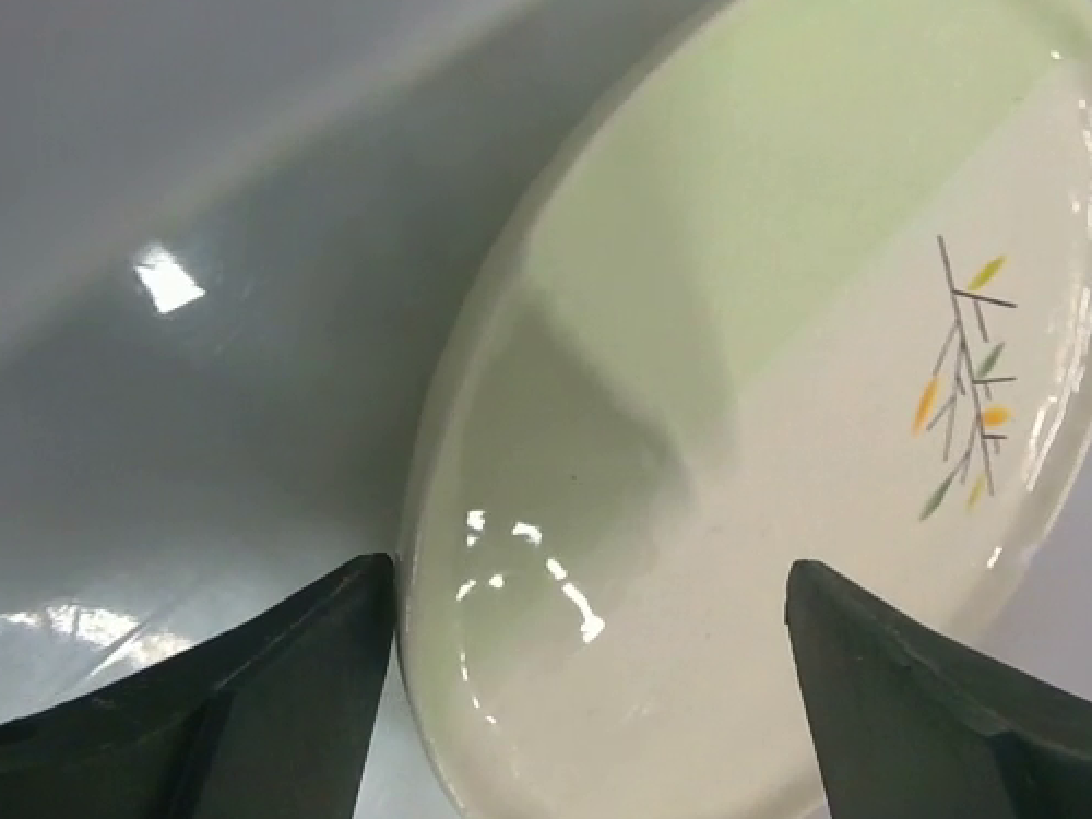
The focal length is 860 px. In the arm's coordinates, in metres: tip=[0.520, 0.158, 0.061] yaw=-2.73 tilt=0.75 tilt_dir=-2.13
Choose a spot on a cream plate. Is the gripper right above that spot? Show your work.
Cream plate: pixel (800, 311)
Spot straight below the gripper: (554, 533)
Offset right in the picture ≈ 0.057 m
Offset up in the picture ≈ 0.032 m
Picture right, in the arm's axes = (cos(yaw), sin(yaw)) = (cos(-2.73), sin(-2.73)) = (-0.916, -0.400)
Picture up, in the arm's axes = (-sin(yaw), cos(yaw)) = (0.400, -0.916)
Move = offset right * picture right + offset up * picture up = 0.057 * (-0.916, -0.400) + 0.032 * (0.400, -0.916) = (-0.039, -0.052) m
Goal = tip + move = (0.520, 0.158) + (-0.039, -0.052) = (0.481, 0.106) m
Length of the move = sqrt((-0.039)^2 + (-0.052)^2) = 0.065 m
Lined up (within 0.02 m)? 0.065 >= 0.02, so no
